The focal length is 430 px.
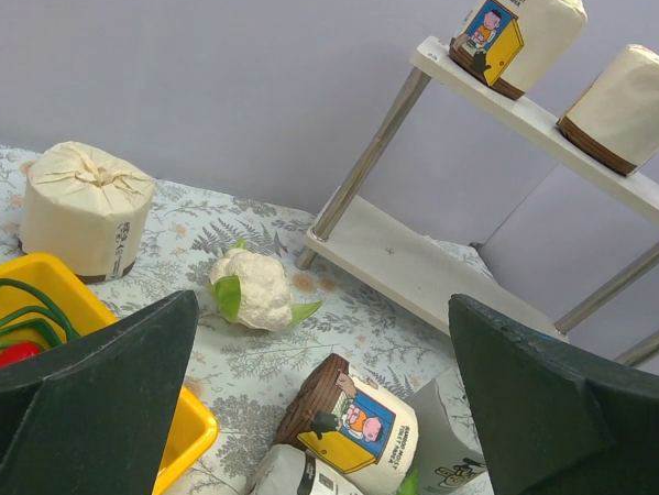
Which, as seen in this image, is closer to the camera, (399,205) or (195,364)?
(195,364)

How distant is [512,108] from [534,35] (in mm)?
83

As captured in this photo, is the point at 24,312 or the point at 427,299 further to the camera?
the point at 427,299

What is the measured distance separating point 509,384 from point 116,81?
0.63 m

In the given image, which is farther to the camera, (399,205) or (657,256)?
(399,205)

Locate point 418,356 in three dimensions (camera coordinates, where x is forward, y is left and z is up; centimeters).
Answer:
(65.3, -13.5, -16.6)

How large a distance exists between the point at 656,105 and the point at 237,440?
57.9 centimetres

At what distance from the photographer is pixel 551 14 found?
46.8 cm

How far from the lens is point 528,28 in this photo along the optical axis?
1.569 ft

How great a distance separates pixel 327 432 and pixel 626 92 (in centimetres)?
49.2

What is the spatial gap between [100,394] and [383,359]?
21.88 inches

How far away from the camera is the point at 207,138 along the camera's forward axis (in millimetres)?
661

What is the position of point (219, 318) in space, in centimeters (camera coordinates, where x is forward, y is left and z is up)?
(52.8, 13.5, -8.7)

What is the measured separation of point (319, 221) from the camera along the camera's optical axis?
622mm

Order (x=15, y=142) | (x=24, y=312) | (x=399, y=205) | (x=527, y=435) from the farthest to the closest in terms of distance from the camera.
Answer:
(x=399, y=205)
(x=15, y=142)
(x=24, y=312)
(x=527, y=435)

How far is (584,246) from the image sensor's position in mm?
850

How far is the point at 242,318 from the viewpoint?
0.47 meters

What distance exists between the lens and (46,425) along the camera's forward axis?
0.07 m

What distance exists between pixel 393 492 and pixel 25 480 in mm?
378

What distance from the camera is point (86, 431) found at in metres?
0.08

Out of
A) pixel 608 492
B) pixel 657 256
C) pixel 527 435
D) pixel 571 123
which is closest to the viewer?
pixel 608 492

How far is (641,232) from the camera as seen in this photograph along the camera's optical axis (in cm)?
76.8

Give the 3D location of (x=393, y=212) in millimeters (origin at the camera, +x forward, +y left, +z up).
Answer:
(901, -133, 72)
